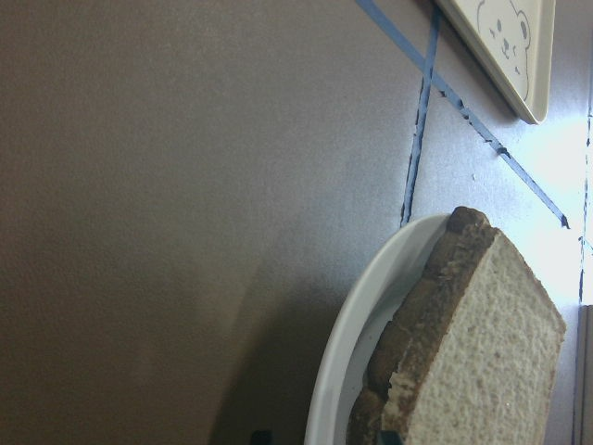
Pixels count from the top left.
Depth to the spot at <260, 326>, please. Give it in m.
The depth is 0.173 m.
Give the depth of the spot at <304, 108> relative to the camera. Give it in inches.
The spot at <304, 108> sits about 7.6 in away.
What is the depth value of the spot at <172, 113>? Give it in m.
Depth: 0.149 m.
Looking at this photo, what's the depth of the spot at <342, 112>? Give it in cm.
Maybe 21.2 cm.
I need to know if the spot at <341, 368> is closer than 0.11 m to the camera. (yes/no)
No
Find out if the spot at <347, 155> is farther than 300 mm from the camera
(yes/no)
No
